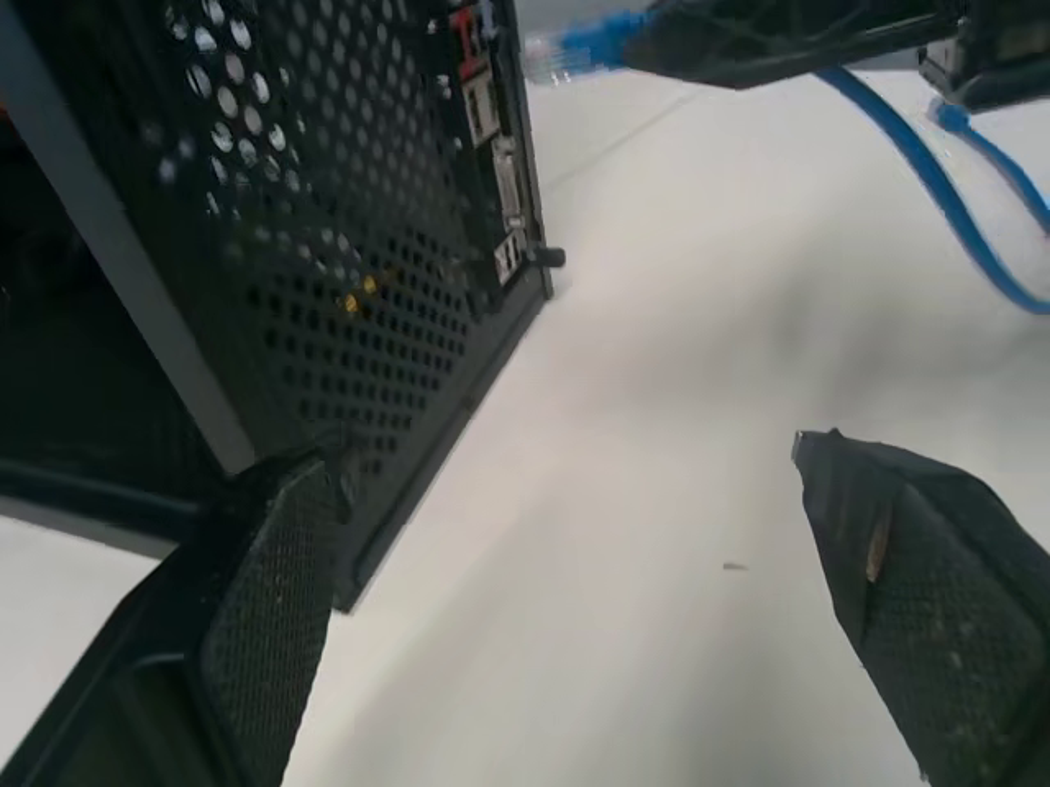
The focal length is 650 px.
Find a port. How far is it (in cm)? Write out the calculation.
Pixel: (479, 90)
Opposite edges: (476, 78), (488, 139)
Size in the image = √((488 − 476)² + (139 − 78)²) = 62 px
Actual size ≈ 2.1 cm
Depth = focal length × actual size ÷ size in the image = 650 × 2.1 ÷ 62 = 22.0 cm
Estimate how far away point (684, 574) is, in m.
0.180
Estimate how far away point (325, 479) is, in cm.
9.0
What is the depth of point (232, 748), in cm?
6.1
